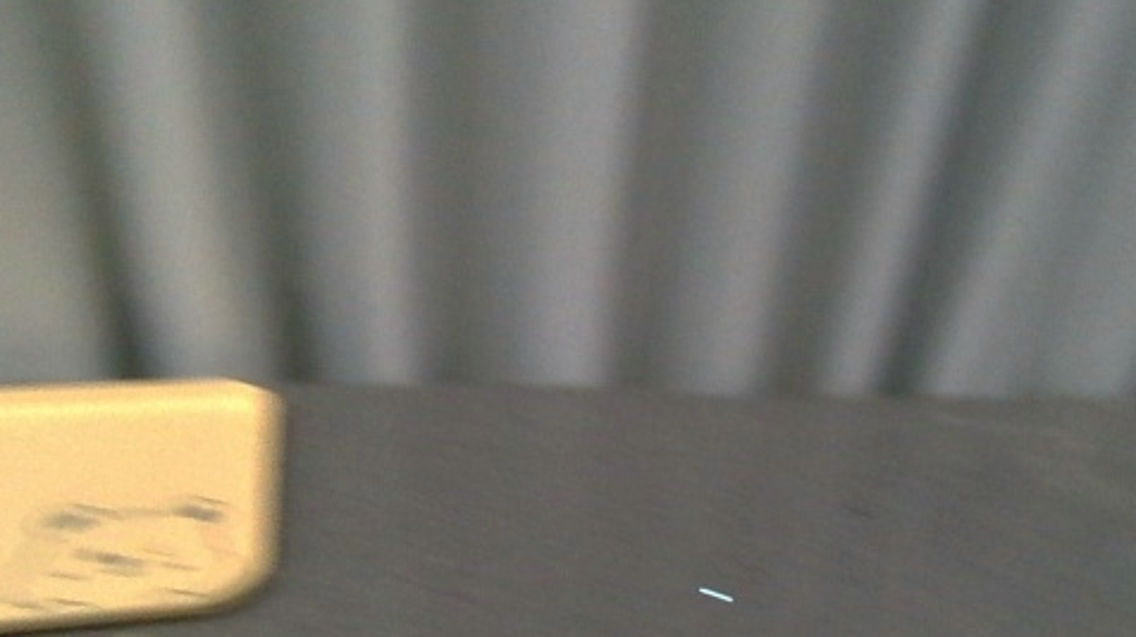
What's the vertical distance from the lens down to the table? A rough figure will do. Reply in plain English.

The camera is at 33 centimeters.

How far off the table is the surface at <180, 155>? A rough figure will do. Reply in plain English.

Its height is 16 centimeters.

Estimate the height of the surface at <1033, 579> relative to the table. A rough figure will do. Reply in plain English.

It's 0 centimeters up.

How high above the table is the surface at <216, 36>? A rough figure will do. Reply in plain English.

Its height is 23 centimeters.

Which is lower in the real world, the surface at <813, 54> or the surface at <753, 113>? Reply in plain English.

The surface at <753, 113> is lower.

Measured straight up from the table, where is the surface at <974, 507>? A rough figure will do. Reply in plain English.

It's 0 centimeters up.

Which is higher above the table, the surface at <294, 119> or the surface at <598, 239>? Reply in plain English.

It's the surface at <294, 119>.

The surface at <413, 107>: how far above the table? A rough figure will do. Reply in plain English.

Its height is 20 centimeters.

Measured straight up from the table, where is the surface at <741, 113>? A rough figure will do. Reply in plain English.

It's 21 centimeters up.

